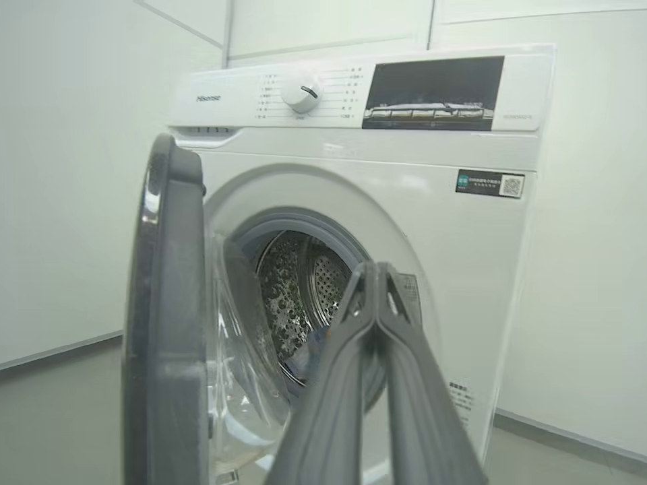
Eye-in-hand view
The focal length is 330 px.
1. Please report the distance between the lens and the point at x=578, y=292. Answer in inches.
Depth: 30.1 inches.
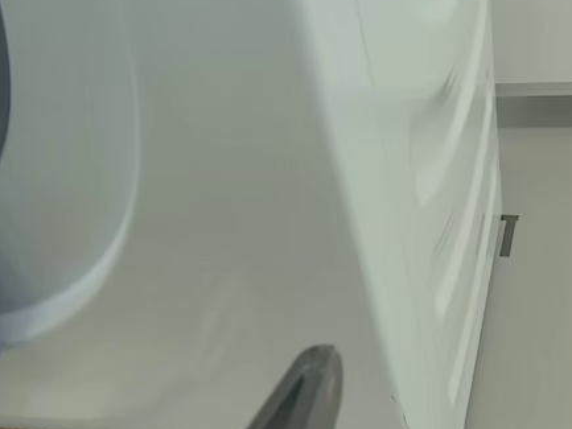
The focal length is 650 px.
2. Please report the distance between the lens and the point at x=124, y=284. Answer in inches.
Depth: 13.5 inches.
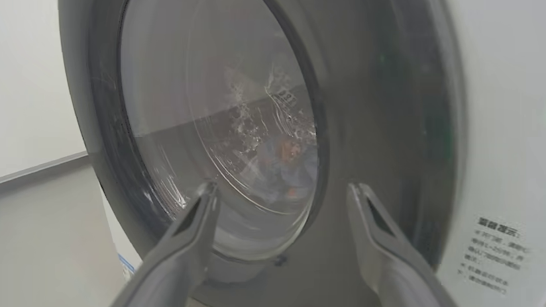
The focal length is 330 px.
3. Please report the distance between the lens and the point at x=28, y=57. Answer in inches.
Depth: 36.6 inches.
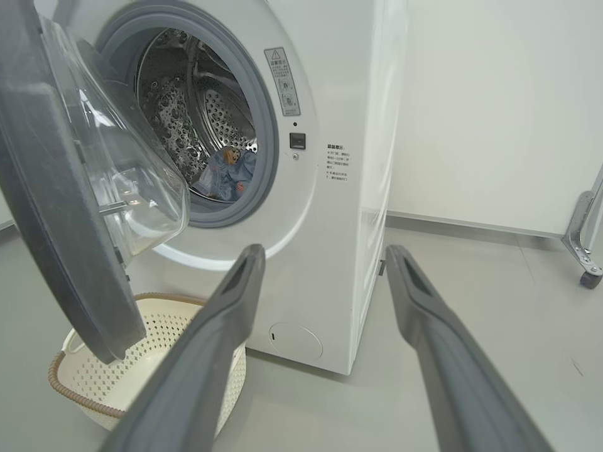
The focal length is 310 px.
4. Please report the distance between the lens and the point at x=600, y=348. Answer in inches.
Depth: 24.3 inches.
